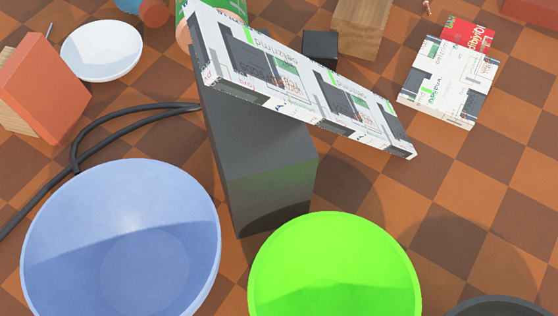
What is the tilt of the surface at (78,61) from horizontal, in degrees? 37
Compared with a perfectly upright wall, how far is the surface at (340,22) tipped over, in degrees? 1
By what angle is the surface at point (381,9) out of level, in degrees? 0
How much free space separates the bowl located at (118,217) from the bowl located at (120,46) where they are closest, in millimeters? 130
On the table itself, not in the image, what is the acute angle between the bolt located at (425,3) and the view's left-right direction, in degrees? 86
